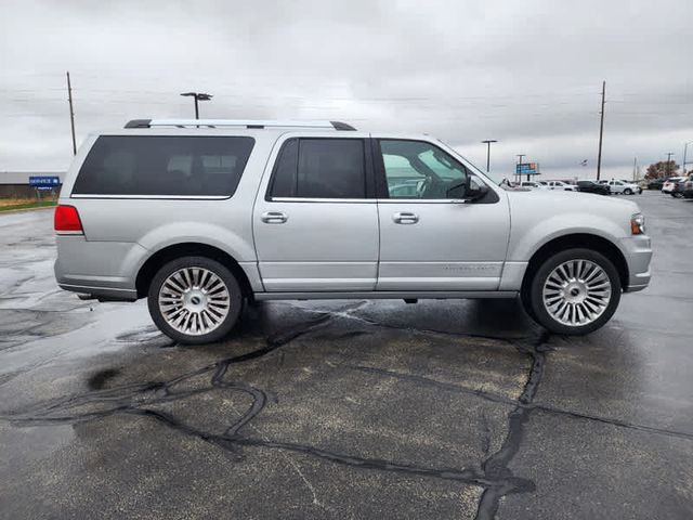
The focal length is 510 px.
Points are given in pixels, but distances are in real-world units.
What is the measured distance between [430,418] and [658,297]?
5.09 meters

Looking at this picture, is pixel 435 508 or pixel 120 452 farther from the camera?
pixel 120 452

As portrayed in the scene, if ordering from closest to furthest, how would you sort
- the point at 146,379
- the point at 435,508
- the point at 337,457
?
1. the point at 435,508
2. the point at 337,457
3. the point at 146,379

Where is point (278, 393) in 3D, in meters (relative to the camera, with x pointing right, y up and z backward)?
(-0.50, -0.99, -3.76)

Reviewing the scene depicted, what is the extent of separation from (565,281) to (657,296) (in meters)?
2.79

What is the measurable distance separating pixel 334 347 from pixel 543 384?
188cm

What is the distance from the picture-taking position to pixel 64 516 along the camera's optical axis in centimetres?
238

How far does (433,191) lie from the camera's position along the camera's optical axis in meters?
4.93

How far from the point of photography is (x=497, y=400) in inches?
142

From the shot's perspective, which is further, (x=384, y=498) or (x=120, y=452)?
(x=120, y=452)

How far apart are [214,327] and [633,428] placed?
3.55 m

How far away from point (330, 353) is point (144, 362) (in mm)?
1649

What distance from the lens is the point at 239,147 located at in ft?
15.9

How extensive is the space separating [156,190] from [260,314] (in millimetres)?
2043

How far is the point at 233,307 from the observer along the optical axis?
16.0ft

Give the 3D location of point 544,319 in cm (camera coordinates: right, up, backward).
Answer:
(196, -59, -503)

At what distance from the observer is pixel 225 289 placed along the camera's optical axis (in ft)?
16.0

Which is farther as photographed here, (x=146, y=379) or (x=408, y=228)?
(x=408, y=228)

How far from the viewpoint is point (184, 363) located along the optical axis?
443cm

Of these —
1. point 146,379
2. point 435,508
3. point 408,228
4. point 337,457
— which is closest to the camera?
point 435,508

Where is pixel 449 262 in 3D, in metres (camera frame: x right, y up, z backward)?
(1.00, -0.03, -4.89)

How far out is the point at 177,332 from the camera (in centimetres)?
489

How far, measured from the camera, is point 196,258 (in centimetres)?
483
